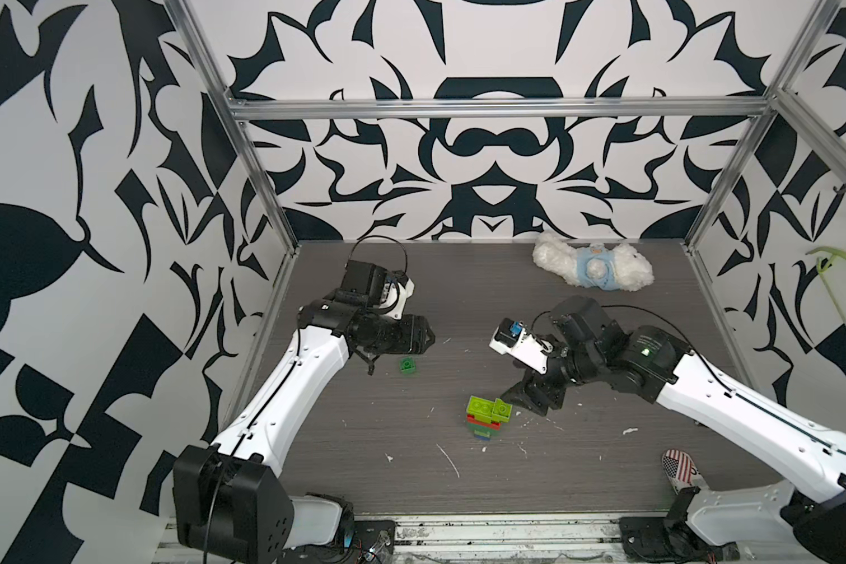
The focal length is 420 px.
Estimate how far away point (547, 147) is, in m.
1.05
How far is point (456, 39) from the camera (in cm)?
85.3
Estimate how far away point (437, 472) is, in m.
0.84
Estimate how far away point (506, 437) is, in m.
0.88
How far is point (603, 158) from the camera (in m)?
1.08
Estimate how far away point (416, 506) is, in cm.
80.3
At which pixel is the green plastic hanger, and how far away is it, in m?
(822, 263), 0.800 m
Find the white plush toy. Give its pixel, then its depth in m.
(595, 266), 1.014 m
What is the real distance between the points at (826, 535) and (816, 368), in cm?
46.3
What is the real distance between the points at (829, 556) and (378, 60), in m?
1.04
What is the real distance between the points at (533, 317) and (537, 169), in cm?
58.9
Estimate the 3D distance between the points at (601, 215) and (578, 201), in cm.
9.0
